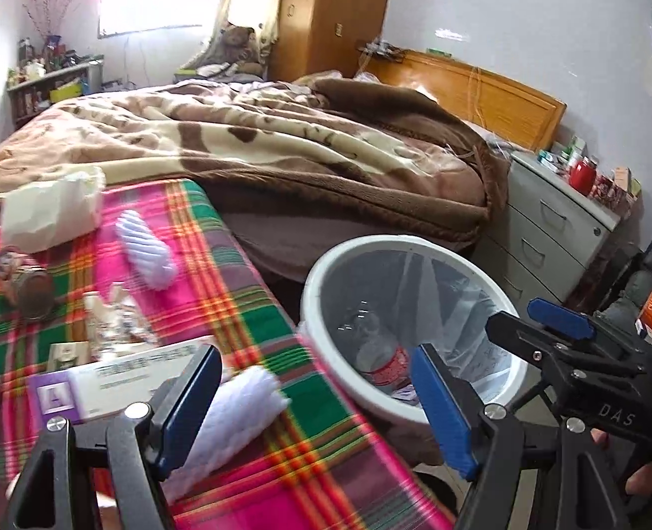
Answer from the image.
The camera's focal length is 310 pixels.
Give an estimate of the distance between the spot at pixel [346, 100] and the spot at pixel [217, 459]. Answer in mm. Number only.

1192

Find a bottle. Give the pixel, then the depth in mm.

[384, 363], 330 mm

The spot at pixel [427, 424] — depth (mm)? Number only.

193

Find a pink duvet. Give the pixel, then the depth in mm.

Not in view.

